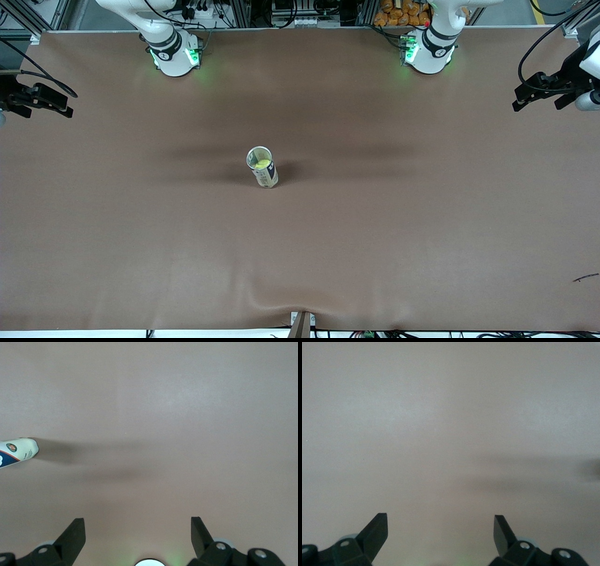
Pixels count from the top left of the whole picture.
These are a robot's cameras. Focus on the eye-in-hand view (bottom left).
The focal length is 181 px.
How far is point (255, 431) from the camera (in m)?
0.598
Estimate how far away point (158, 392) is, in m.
0.579
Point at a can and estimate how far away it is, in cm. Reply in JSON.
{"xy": [18, 452], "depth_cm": 52.1}
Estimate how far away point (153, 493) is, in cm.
65.2
